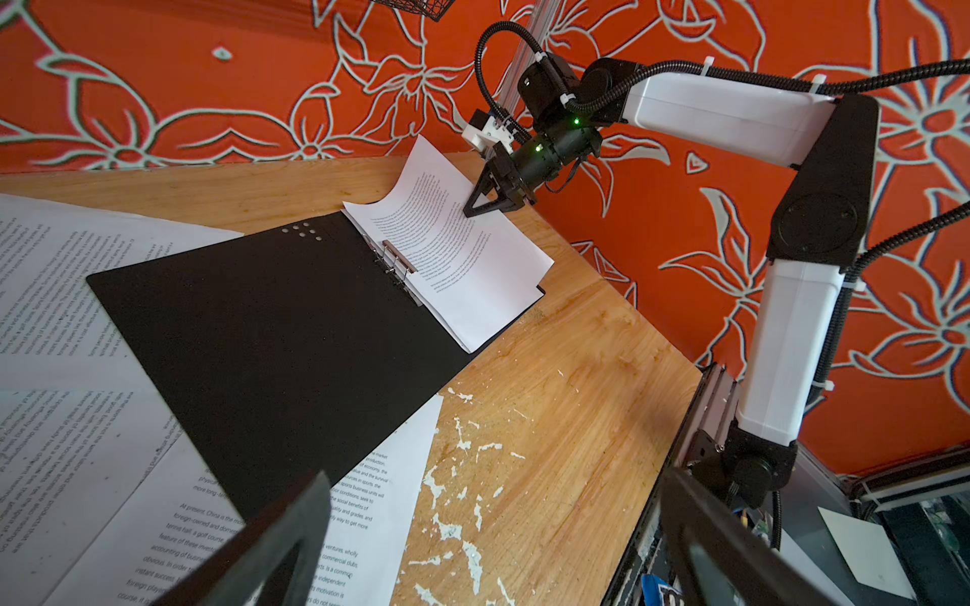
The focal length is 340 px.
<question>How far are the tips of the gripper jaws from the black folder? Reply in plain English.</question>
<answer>The fingertips are 35.6 cm from the black folder.</answer>
